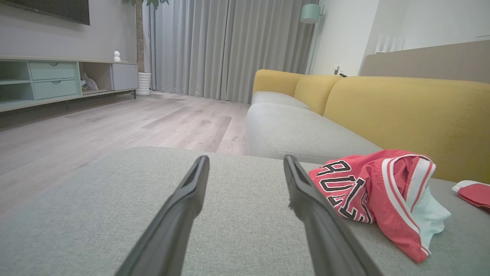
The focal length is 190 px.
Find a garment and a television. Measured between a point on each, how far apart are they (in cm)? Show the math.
Garment: at (373, 185), depth: about 26.0 cm
Television: at (69, 10), depth: about 172.6 cm
Offset across the image: about 238.4 cm
Depth offset = 172.6 - 26.0 = 146.6 cm
Straight-line distance = sqrt(offset across the image^2 + depth offset^2) = sqrt(238.4^2 + 146.6^2) = 279.9 cm
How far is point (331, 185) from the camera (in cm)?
30.7
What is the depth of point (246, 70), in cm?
351.3
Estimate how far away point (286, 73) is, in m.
2.742
